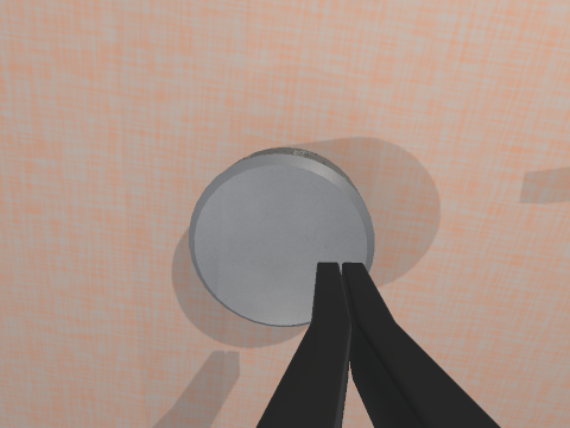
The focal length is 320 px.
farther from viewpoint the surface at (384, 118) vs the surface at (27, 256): The surface at (27, 256)
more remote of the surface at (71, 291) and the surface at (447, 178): The surface at (71, 291)
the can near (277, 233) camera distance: 14.2 cm
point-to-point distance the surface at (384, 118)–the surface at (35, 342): 25.3 cm
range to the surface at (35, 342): 21.7 cm
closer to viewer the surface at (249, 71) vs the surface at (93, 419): The surface at (249, 71)
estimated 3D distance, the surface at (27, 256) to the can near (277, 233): 15.8 cm
